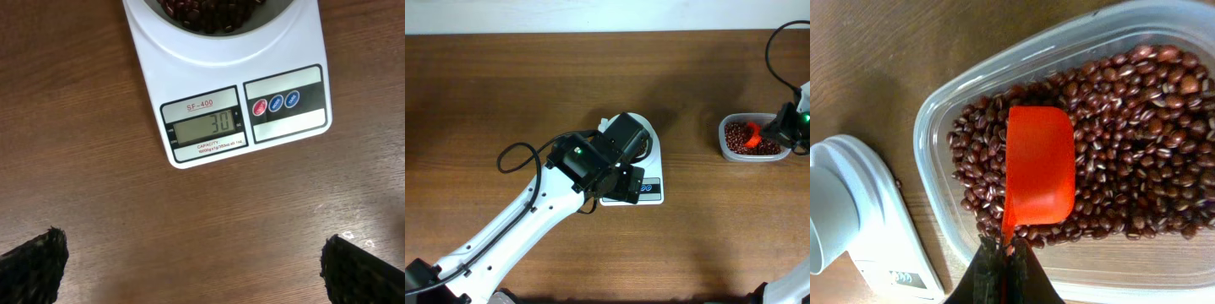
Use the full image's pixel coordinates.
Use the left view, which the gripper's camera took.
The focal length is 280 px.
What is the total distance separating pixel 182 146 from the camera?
0.808 feet

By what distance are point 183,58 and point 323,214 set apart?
0.680ft

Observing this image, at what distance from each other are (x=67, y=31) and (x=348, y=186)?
30.6 centimetres

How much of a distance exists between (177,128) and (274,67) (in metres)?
0.098

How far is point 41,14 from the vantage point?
0.240 metres

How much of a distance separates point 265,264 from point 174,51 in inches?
9.08

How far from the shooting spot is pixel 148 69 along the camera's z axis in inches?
8.96

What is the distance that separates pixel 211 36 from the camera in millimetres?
195

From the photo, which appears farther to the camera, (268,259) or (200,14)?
(268,259)

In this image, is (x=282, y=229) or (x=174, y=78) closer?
(x=174, y=78)

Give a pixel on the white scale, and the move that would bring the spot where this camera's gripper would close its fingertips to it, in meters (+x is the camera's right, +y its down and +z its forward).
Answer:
(223, 76), offset (0.020, -0.097, 0.135)

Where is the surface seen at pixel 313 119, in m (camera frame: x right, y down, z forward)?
(0.099, -0.029, 0.246)

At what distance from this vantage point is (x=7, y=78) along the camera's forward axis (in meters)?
0.248

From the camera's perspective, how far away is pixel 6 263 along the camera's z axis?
0.067m

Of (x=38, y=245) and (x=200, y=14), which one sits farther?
(x=200, y=14)

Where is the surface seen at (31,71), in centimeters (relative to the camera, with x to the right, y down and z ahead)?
(-15.7, -7.4, 24.8)

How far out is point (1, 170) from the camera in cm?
26.4

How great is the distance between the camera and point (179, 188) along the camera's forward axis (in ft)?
0.893
